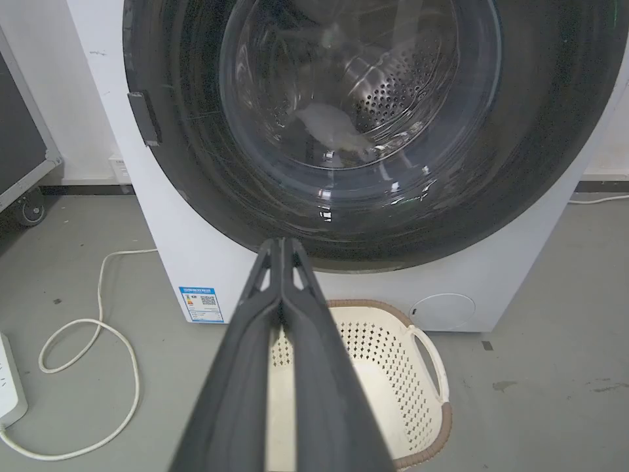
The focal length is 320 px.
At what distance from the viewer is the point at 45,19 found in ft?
2.486

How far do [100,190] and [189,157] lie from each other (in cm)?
96.5

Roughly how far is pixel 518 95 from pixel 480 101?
0.163 ft

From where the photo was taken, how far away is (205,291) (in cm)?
58.8

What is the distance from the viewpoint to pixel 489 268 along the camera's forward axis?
0.534 meters

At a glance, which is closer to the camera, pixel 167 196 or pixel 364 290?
pixel 167 196

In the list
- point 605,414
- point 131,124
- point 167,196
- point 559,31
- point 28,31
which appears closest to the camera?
point 559,31

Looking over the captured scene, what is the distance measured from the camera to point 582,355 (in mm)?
641

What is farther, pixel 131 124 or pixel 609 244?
pixel 609 244

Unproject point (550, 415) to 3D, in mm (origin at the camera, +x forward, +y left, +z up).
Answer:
(558, -397, -303)

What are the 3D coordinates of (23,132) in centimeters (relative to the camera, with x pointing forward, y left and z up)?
(87.0, 89.0, 31.6)

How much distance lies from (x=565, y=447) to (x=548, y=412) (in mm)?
54

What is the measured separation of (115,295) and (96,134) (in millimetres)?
575

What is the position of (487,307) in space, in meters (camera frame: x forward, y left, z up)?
(0.598, -0.309, -0.129)

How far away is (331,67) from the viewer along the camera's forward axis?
0.389 meters

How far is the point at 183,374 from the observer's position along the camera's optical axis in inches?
23.78

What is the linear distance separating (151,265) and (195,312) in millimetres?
296

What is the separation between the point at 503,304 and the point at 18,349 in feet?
3.280

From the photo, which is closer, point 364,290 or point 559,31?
point 559,31

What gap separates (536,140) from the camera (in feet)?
1.135

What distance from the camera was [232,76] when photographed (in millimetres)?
368

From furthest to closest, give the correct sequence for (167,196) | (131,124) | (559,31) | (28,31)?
(28,31) → (167,196) → (131,124) → (559,31)

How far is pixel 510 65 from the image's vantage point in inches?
12.85
